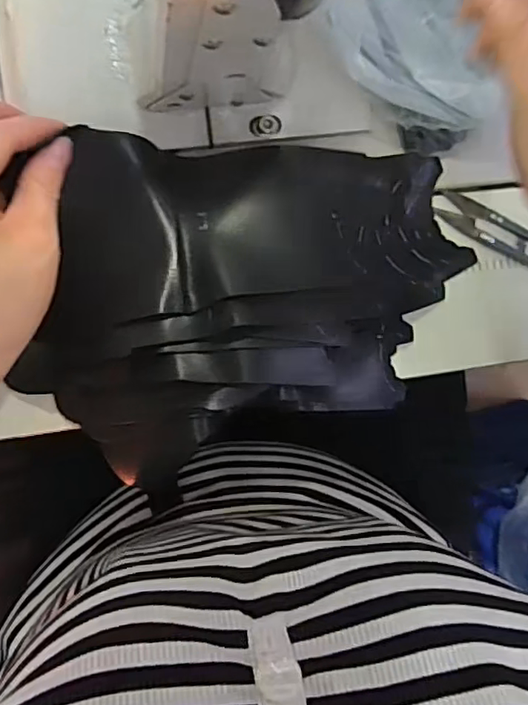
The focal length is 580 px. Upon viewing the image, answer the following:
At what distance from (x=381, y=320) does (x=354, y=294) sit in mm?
35

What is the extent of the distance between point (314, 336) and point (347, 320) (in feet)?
0.072

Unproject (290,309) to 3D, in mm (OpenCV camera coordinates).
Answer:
(14, -24, 311)

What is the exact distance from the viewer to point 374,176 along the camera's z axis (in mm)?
340

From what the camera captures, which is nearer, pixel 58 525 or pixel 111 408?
pixel 111 408

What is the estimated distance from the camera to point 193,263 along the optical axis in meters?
0.303

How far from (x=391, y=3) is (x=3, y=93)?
218 mm

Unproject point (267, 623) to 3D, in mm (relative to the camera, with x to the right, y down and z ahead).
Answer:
(1, 101, 226)

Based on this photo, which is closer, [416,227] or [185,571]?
[185,571]

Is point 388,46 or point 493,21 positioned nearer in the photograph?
point 493,21

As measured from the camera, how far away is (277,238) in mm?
311

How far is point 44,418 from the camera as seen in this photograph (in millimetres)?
337

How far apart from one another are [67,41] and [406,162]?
21.0 centimetres

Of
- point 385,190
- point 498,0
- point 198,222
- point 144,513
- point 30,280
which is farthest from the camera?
point 144,513

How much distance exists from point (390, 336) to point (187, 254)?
137 mm

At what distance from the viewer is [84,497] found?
44.9 centimetres

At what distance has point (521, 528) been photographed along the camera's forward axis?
0.600 meters

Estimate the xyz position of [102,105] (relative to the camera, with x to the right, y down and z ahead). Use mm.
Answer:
(-92, -141, 322)

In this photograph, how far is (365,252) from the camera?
0.331 meters

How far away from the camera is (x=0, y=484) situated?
459mm

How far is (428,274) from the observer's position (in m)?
0.362

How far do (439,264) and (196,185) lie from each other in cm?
16.3

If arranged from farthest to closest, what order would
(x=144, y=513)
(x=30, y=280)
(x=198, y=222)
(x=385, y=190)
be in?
(x=144, y=513), (x=385, y=190), (x=198, y=222), (x=30, y=280)
